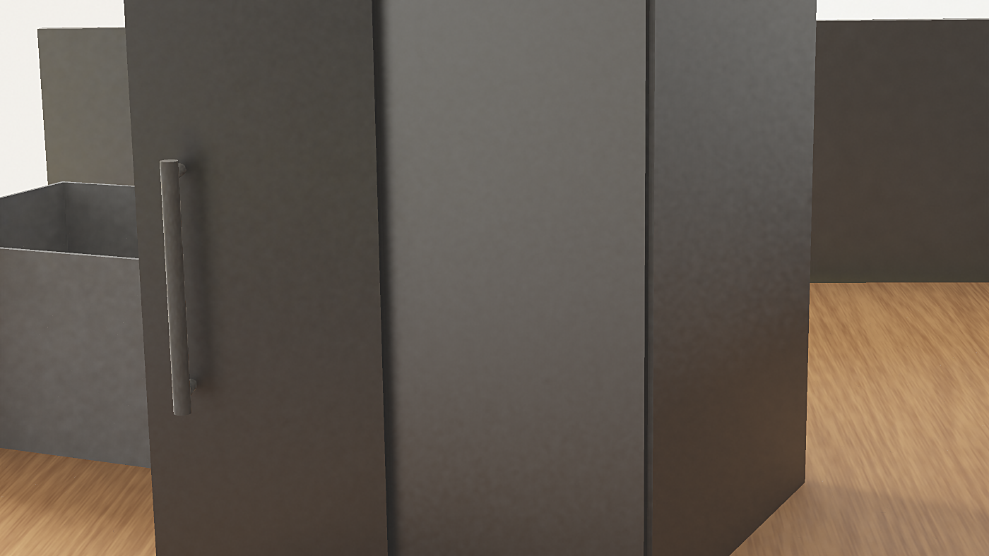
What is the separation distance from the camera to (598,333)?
1064mm

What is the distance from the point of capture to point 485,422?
111.2cm

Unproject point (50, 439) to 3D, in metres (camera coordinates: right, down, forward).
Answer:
(-0.363, 0.132, 1.451)

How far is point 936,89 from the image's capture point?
2026mm

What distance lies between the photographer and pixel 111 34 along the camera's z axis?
6.789 ft

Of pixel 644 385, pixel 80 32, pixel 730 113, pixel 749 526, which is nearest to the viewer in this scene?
pixel 644 385

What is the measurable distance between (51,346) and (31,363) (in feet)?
0.087

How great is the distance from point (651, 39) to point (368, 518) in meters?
0.366

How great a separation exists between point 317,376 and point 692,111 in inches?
11.43

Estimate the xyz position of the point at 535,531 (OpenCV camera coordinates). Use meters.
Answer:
(0.025, 0.159, 1.112)

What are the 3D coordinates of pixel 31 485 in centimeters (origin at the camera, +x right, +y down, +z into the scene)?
(-36.0, 16.1, 138.1)

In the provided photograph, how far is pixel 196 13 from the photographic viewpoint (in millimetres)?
1086

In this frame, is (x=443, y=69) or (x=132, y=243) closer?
(x=443, y=69)

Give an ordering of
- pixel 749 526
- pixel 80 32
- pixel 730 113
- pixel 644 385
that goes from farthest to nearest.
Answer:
pixel 80 32 → pixel 749 526 → pixel 730 113 → pixel 644 385

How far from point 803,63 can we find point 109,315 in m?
0.571

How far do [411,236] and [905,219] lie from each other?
1087 mm

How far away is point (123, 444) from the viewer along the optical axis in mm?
1422

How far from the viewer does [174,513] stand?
45.50 inches

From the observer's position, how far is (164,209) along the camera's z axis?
1.078m

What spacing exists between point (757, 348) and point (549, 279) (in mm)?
223

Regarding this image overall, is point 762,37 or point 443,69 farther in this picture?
point 762,37

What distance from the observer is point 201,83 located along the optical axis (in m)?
1.095

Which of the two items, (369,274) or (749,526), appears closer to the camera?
(369,274)
